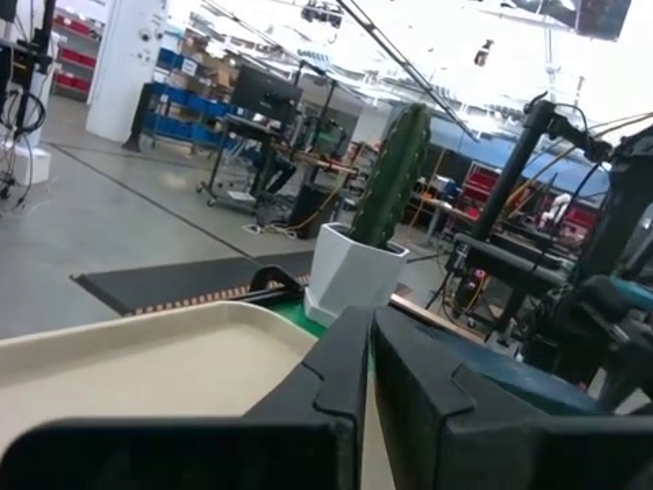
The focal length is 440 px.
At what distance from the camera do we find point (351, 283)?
0.66 meters

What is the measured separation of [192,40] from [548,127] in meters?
5.91

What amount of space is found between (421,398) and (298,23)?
6.71 metres

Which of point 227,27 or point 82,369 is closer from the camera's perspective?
point 82,369

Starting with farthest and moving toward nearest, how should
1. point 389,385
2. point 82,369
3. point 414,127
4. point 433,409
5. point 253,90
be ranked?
1. point 253,90
2. point 414,127
3. point 82,369
4. point 389,385
5. point 433,409

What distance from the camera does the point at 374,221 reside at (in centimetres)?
65.9

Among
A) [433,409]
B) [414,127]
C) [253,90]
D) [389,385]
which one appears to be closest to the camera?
[433,409]

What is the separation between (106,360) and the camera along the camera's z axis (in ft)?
1.29

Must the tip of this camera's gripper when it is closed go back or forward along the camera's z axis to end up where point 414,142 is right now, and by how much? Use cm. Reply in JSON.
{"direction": "forward", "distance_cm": 52.6}

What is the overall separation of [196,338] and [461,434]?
1.536 ft

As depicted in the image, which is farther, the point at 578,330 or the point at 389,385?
the point at 578,330

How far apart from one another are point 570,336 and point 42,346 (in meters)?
0.67

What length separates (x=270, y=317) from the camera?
0.56 metres

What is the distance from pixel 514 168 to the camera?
3.857 ft

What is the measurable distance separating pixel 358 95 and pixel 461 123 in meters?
1.43

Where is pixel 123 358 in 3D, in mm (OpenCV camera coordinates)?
(-187, 105, 404)

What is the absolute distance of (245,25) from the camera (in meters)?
5.97

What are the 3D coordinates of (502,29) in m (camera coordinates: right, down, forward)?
(2.173, -2.659, 5.406)

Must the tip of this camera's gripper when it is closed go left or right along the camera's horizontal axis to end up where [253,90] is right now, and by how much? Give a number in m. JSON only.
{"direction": "left", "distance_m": 0.869}

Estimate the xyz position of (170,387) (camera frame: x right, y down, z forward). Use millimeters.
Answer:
(-137, 126, 387)

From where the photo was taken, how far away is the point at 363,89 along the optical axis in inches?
235.23

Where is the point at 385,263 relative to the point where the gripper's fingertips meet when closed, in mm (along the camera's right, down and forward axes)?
(78, 7, 550)

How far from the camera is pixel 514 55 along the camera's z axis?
17.701ft

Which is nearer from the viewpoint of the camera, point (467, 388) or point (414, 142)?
point (467, 388)

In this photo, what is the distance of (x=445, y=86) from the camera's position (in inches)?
226.81

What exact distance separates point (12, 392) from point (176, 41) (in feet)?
21.07

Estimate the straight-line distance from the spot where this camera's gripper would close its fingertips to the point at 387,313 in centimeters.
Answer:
1.0
